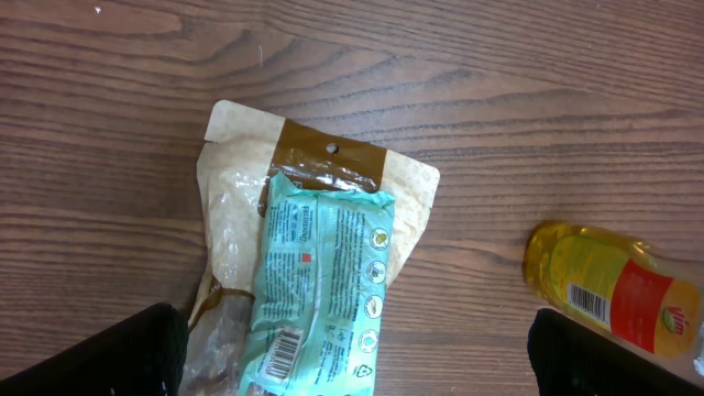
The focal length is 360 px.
**Q: lateral offset of the bottle from the end effector's fingertips.
a. left 153 millimetres
b. right 153 millimetres**
b. right 153 millimetres

**Moving forward 50 millimetres along where it's aimed, does the hand stay short of the bottle?
a. No
b. Yes**
b. Yes

**Are the gripper and the teal packet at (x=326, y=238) aligned to within 28 millimetres?
a. Yes
b. No**
b. No

**Is the teal packet beyond where the jaws end up after a 250 millimetres advance along their pointing direction?
a. No
b. Yes**
a. No

